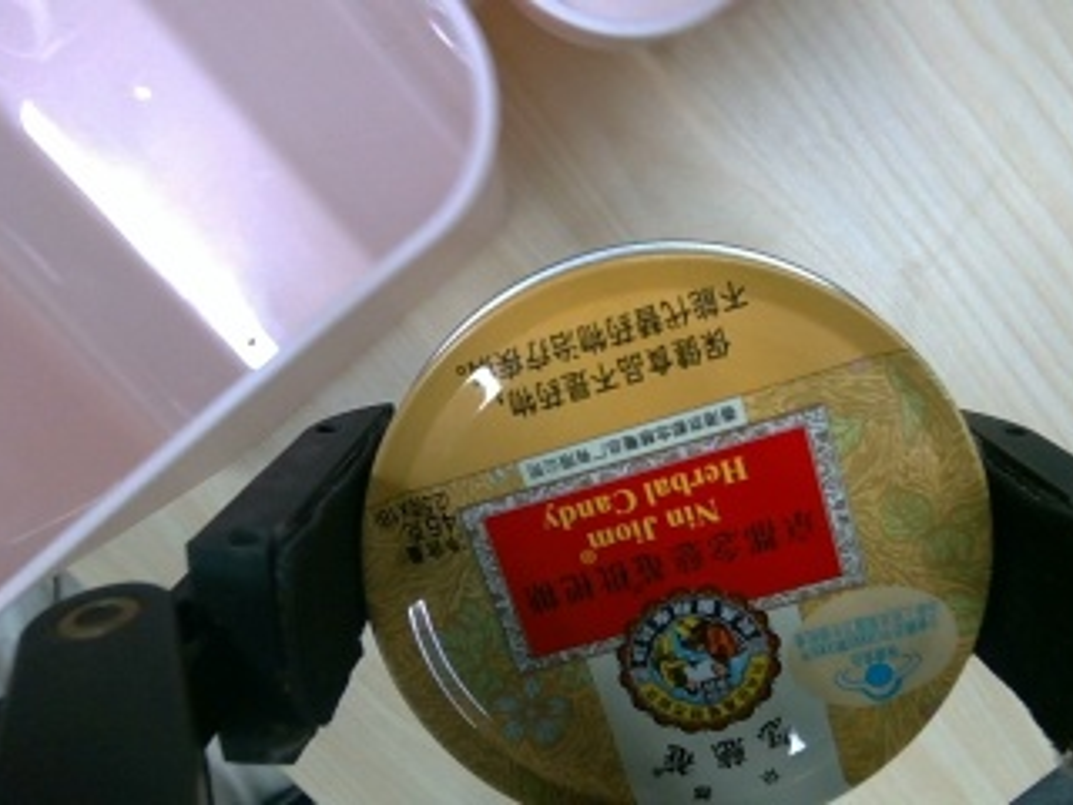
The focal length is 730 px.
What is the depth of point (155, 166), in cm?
23.0
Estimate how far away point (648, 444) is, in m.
0.067
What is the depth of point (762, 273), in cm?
6.4
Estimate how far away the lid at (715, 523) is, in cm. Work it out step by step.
True size ≈ 5.9 cm
Endpoints: (370, 523), (987, 523)
Size in the image = 987 − 370 = 617 px
Depth = focal length × true size ÷ size in the image = 730 × 5.9 ÷ 617 = 7.0 cm
